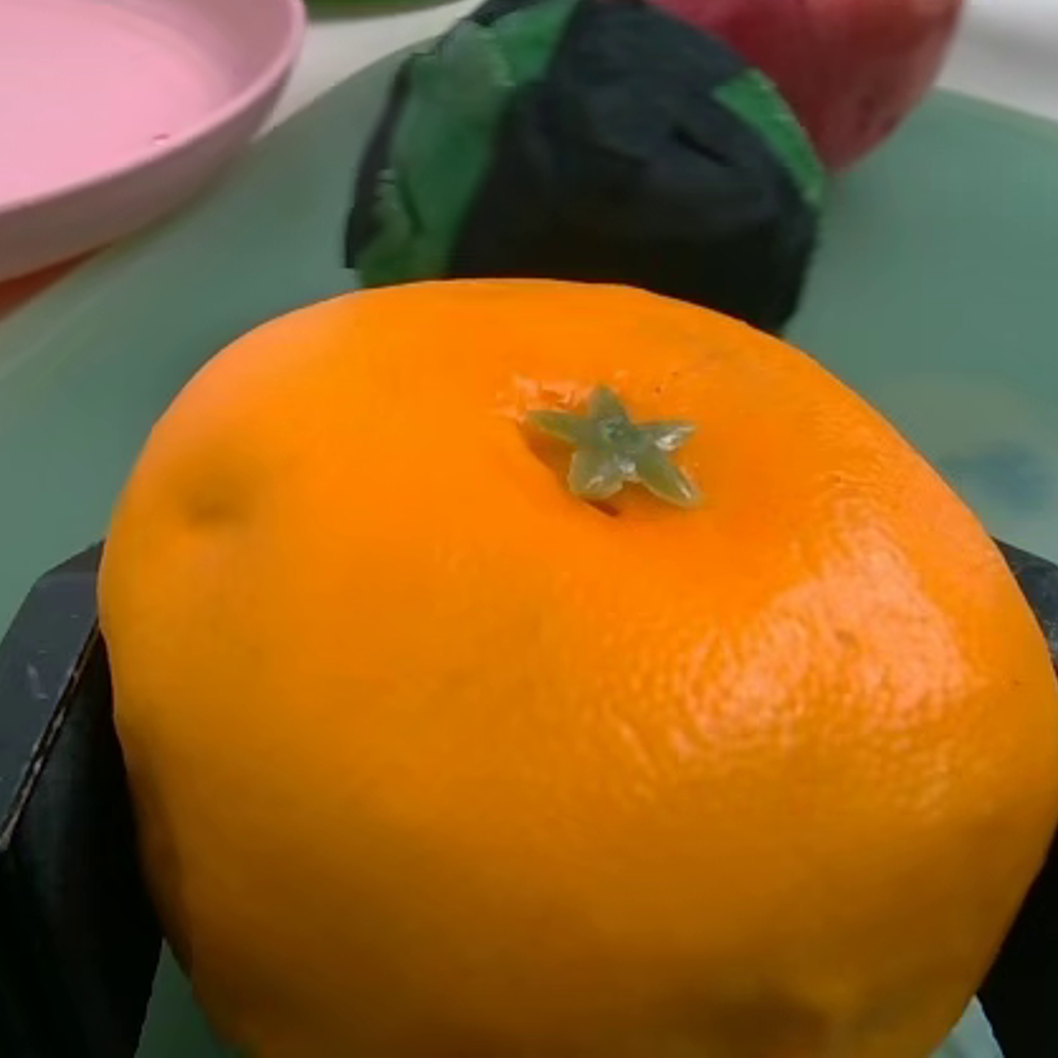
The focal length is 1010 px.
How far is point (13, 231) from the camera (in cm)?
15.3
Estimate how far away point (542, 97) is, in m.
0.11
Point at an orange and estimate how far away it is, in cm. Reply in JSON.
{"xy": [588, 656], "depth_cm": 5.7}
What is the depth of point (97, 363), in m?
0.16
